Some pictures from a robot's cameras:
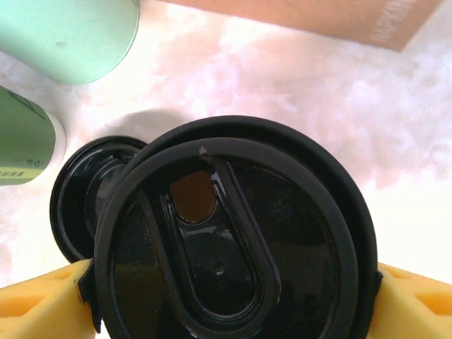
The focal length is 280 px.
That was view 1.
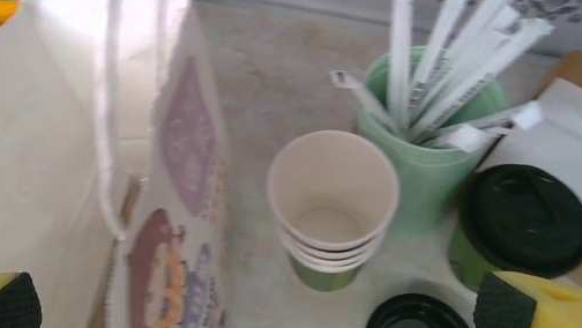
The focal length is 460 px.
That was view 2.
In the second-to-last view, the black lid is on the left.
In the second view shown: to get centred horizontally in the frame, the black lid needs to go left.
